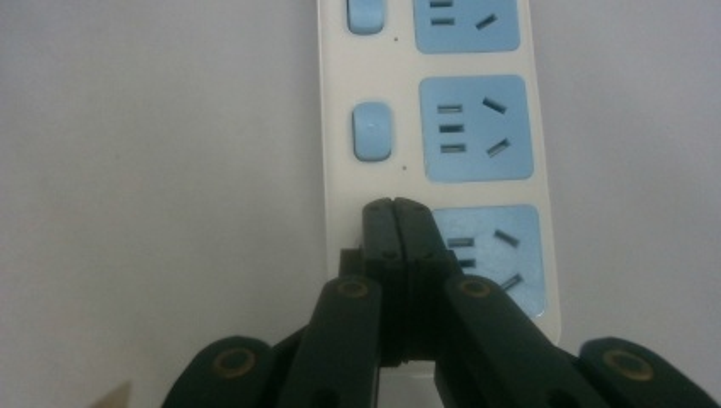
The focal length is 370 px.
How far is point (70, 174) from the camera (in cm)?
14.0
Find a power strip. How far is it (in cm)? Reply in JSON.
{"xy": [434, 131], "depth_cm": 11.6}
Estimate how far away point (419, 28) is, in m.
0.119
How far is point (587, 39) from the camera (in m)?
0.150
